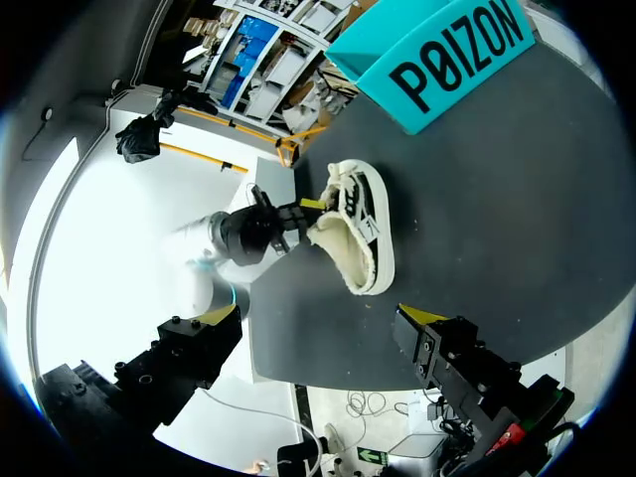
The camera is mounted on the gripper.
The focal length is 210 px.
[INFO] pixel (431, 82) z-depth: 23 cm.
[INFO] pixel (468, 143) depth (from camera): 24 cm.
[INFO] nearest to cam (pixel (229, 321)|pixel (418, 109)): Pixel (229, 321).
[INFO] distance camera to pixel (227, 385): 118 cm.
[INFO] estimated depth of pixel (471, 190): 23 cm.
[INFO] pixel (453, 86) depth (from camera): 22 cm.
